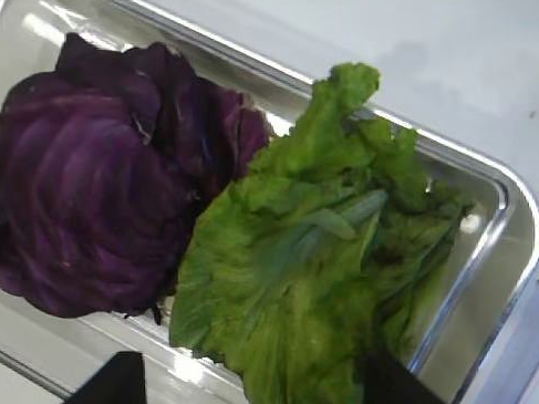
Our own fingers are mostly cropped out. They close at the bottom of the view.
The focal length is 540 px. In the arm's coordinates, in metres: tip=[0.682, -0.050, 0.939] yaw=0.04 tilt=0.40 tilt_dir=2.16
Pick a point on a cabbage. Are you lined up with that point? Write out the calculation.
Cabbage: pixel (82, 179)
Spot straight below the gripper: (300, 329)
Gap right in the image ≈ -0.077 m
Gap up in the image ≈ 0.053 m
Image right, in the arm's axes = (cos(yaw), sin(yaw)) = (cos(0.04), sin(0.04)) = (0.999, 0.040)
Image up, in the arm's axes = (-sin(yaw), cos(yaw)) = (-0.040, 0.999)
Move = gap right × image right + gap up × image up = -0.077 × (0.999, 0.040) + 0.053 × (-0.040, 0.999) = (-0.079, 0.050) m
Target = tip + move = (0.682, -0.050) + (-0.079, 0.050) = (0.603, 0.000) m
Length of the move = √((-0.079)² + 0.050²) = 0.093 m
Lined up (within 0.02 m)? 0.093 ≥ 0.02, so no
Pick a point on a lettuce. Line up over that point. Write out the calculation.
Lettuce: pixel (314, 269)
Spot straight below the gripper: (300, 329)
Gap right in the image ≈ 0.005 m
Gap up in the image ≈ 0.022 m
Image right, in the arm's axes = (cos(yaw), sin(yaw)) = (cos(0.04), sin(0.04)) = (0.999, 0.040)
Image up, in the arm's axes = (-sin(yaw), cos(yaw)) = (-0.040, 0.999)
Move = gap right × image right + gap up × image up = 0.005 × (0.999, 0.040) + 0.022 × (-0.040, 0.999) = (0.004, 0.022) m
Target = tip + move = (0.682, -0.050) + (0.004, 0.022) = (0.686, -0.028) m
Length of the move = √(0.004² + 0.022²) = 0.022 m
Lined up to begin with (within 0.02 m)? 0.022 ≥ 0.02, so no
